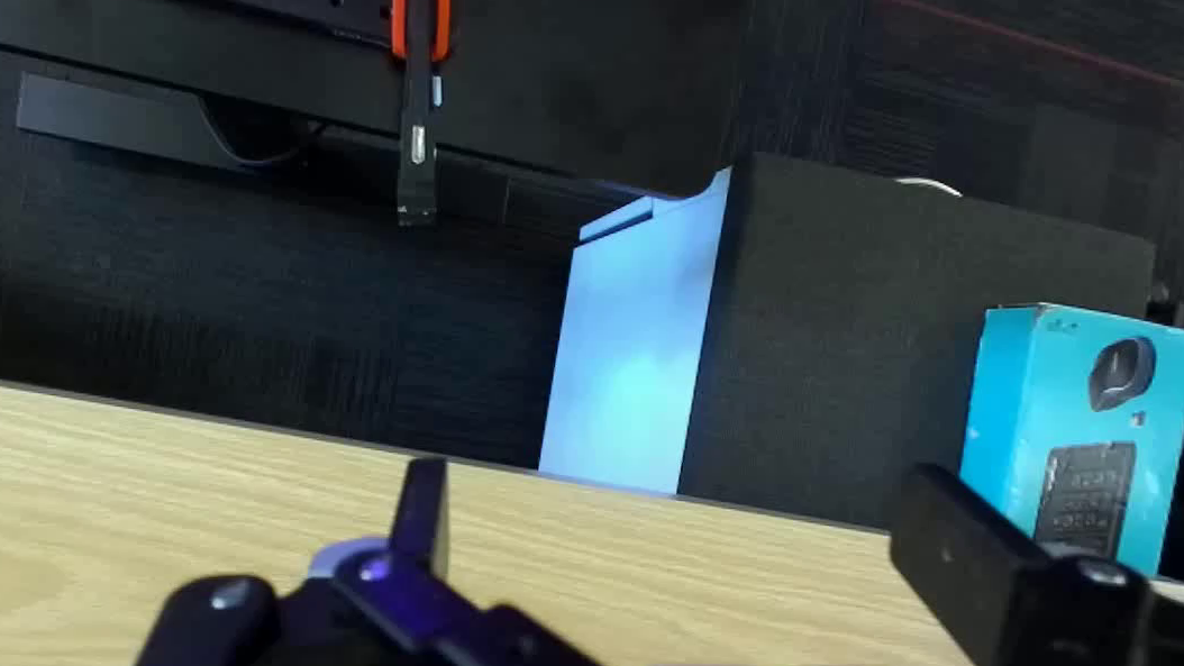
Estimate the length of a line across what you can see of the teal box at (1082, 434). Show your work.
Real size ~ 19.9 cm
Edges: (970, 411), (1180, 455)
Apparent size = sqrt((1180 - 970)**2 + (455 - 411)**2) = 215 px
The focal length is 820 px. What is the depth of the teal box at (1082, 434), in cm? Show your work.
Distance from the camera = focal length * real size / apparent size = 820 * 19.9 / 215 = 75.9 cm
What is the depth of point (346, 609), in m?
0.110
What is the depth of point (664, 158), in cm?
48.0
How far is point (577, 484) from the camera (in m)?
0.456
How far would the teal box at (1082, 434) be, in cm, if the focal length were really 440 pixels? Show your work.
Distance from the camera = focal length * real size / apparent size = 440 * 19.9 / 215 = 40.7 cm
